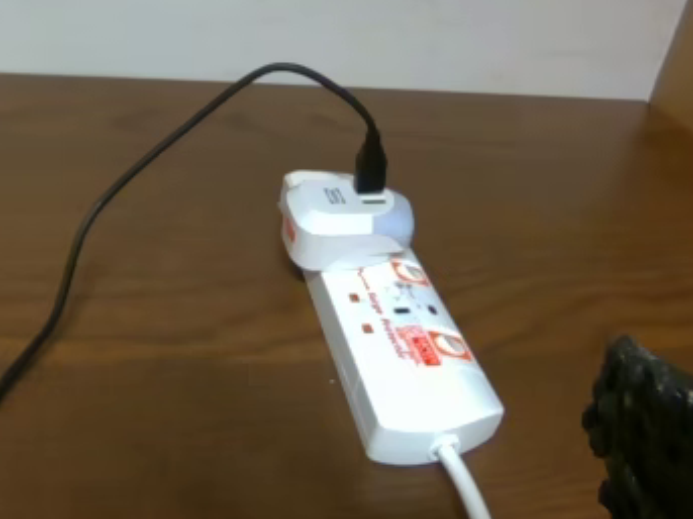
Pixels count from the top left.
How far is the strip @ 397,344 in front of your fingers, counting only the gripper's forward direction (centimetres)?
About 17.4 cm.
Estimate how far the strip @ 397,344 sits to the left or right of the gripper tips. Use centimetres.
Right by 6.7 cm.
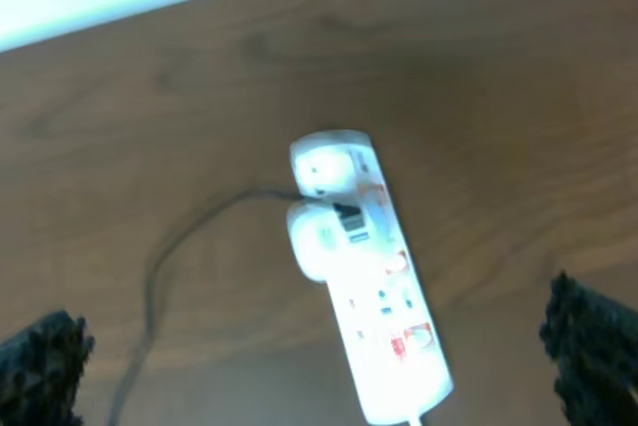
How far is the socket @ 378,304 in front of your fingers, counting only the gripper's forward direction (centimetres)?
About 20.1 cm.
Estimate how far the socket @ 378,304 sits to the left or right of the gripper tips. Use centimetres.
Right by 6.1 cm.
